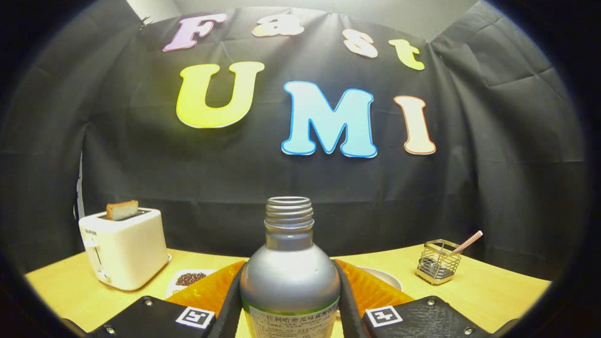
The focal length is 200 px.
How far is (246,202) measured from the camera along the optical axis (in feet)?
1.861

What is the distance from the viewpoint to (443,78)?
77.7cm

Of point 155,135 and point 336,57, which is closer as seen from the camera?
point 155,135

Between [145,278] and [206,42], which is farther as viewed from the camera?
[206,42]

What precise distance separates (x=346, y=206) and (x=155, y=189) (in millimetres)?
613

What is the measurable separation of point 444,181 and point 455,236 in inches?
13.07

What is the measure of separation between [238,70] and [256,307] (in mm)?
730

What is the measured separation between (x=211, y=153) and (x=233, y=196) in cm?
16.0

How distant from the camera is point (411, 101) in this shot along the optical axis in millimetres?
718

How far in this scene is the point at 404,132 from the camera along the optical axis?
69.1 cm

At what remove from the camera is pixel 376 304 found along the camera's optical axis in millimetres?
74

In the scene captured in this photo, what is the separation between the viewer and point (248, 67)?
608 millimetres

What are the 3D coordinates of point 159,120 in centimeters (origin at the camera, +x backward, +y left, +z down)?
(-54.0, 46.2, -19.6)

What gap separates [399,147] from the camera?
0.679 m

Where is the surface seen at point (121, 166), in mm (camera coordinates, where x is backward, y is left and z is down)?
(-500, 614, -27)

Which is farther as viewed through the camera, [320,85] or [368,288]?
[320,85]

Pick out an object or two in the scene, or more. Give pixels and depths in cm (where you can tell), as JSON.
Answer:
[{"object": "silver bottle", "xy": [289, 280], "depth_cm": 8.9}, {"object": "wire basket", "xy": [438, 260]}, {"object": "white toaster", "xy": [124, 249]}, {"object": "wooden table", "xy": [484, 299]}]

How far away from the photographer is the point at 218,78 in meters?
0.588
